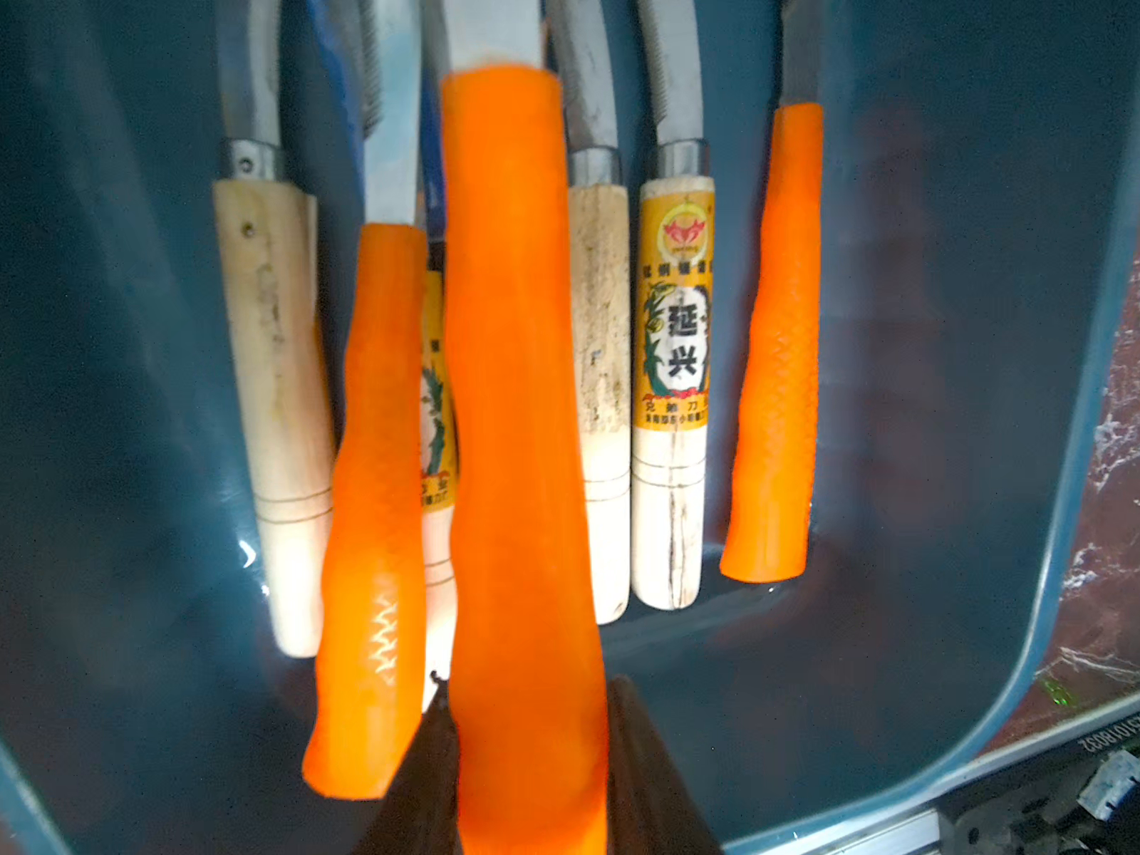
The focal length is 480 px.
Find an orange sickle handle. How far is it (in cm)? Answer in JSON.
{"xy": [779, 407], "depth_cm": 16.0}
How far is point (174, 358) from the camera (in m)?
0.138
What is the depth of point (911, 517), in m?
0.155
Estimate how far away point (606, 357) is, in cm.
13.9
